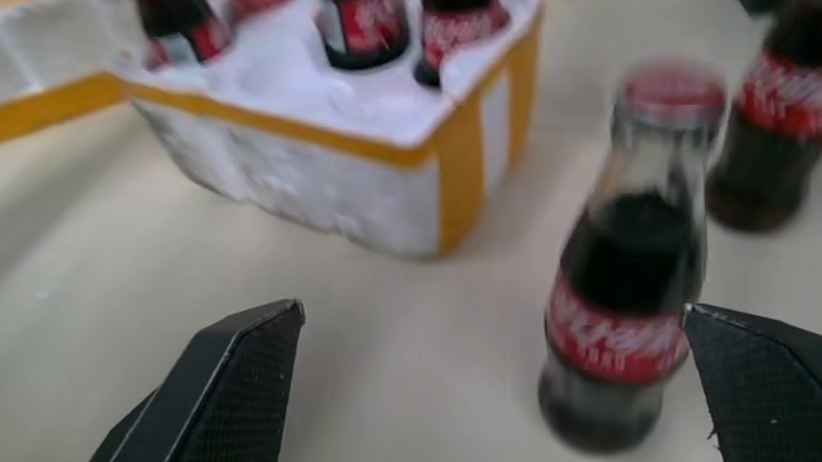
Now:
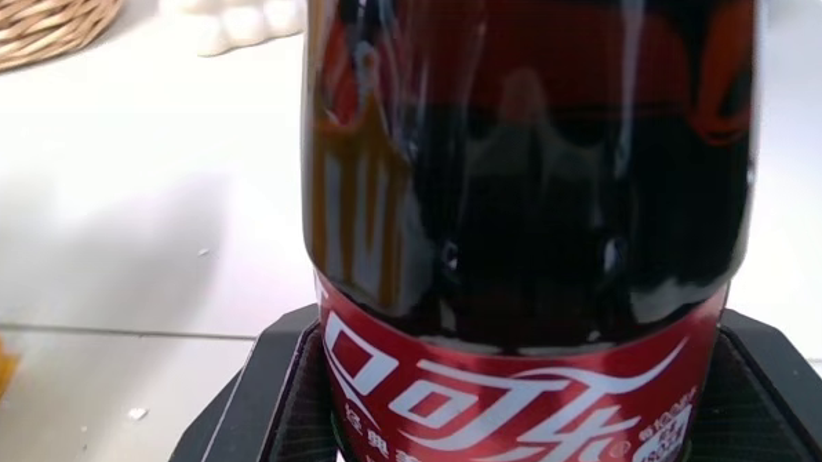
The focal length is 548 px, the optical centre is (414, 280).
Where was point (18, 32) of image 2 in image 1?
out of view
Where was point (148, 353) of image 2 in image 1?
[566, 142]
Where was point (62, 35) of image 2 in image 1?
out of view
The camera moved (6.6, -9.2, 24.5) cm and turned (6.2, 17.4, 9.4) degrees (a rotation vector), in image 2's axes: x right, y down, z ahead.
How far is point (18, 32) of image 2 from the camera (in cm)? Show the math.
In image 1: out of view, so can't triangulate
Depth ~ 35.4 cm
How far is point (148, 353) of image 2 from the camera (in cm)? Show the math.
In image 1: (566, 142)
Lens distortion: small
Corrected for the turn = (566, 142) rotated by (-6.2, -17.4, -9.4) degrees = (377, 199)
Shift in x = 377 - 148 = 229 px
Pixels from centre = 377 - 414 = -37 px
Depth = (focal length * move right - pixels from centre * move ahead) / shift = (548 * 6.6 - (-37) * 24.5) / 229 = (3616.8 - (-906.5)) / 229 = 4523.3 / 229 = 19.8 cm
